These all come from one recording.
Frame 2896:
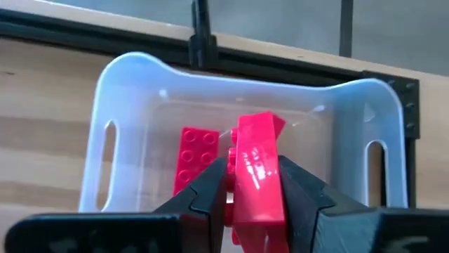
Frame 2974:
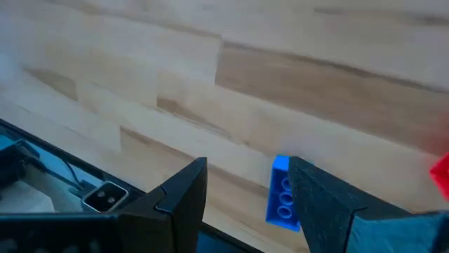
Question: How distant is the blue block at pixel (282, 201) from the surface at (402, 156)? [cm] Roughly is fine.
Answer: about 10 cm

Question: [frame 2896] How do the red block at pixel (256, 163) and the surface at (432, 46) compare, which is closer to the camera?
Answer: the red block at pixel (256, 163)

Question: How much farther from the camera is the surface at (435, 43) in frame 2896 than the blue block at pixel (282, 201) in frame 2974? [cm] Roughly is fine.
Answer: 106 cm

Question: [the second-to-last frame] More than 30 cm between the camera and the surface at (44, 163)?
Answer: no

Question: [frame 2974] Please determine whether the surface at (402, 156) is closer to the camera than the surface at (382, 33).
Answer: no

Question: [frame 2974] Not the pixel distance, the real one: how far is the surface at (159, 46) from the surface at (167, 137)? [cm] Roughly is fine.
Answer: about 10 cm

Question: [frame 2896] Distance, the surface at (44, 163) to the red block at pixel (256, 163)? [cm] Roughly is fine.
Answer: about 20 cm

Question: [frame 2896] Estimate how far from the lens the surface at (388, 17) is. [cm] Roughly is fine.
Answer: about 125 cm

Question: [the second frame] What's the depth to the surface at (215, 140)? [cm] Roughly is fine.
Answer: about 24 cm

